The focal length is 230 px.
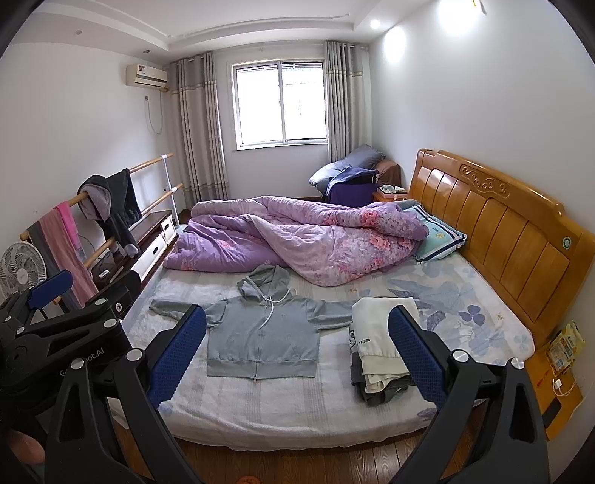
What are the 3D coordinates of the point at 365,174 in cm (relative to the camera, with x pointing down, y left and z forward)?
(-79.0, -79.8, 258.4)

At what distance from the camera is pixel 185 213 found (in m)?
3.590

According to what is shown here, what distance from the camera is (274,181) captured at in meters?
3.634

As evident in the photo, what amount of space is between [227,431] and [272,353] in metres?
0.370

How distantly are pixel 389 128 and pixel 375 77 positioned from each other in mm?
982

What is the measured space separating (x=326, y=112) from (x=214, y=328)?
3.383 meters

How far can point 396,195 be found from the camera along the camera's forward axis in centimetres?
235.9

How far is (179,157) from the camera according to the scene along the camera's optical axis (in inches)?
126.01

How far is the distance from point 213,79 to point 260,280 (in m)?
3.197

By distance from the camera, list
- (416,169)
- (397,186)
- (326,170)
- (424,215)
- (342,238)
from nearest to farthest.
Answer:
1. (342,238)
2. (424,215)
3. (416,169)
4. (397,186)
5. (326,170)

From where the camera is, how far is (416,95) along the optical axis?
6.119 feet

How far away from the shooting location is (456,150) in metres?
1.467

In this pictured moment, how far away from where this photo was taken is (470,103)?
3.681 ft

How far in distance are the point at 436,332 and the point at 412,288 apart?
1.039 feet

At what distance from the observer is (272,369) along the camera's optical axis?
78.1 cm

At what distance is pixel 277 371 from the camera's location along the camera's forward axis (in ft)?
2.531

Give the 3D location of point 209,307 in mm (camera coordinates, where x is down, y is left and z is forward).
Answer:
(321, 433, 1064)

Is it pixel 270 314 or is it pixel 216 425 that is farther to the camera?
pixel 270 314

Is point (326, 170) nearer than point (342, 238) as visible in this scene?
No

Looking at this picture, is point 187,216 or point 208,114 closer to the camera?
point 208,114

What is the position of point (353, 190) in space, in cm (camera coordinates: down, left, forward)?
(-58.4, -63.8, 257.2)

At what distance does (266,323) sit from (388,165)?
2.465m

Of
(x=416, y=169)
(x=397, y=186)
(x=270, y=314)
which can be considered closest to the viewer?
(x=270, y=314)
